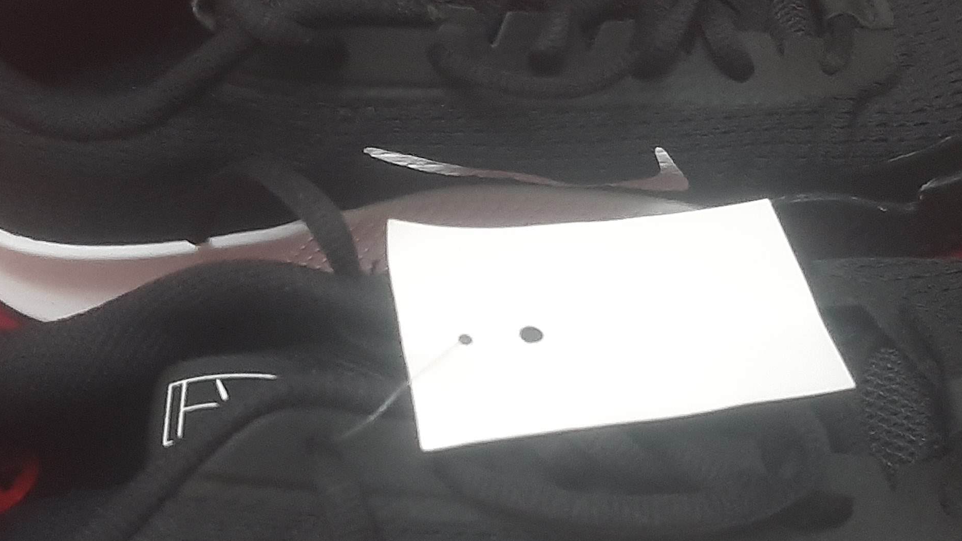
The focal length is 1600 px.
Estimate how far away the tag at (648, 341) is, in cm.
25.8
